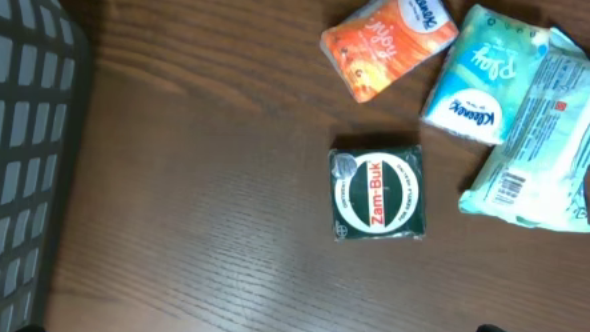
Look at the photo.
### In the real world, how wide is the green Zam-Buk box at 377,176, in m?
My estimate is 0.060 m.

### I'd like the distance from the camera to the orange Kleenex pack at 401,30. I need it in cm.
That's 26.8 cm.

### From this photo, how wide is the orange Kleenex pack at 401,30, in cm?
Roughly 5.0 cm.

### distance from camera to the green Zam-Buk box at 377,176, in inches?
I'd estimate 11.5 in.

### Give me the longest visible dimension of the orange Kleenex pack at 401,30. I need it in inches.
2.9 in, roughly.

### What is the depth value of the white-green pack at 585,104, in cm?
25.3 cm or so.

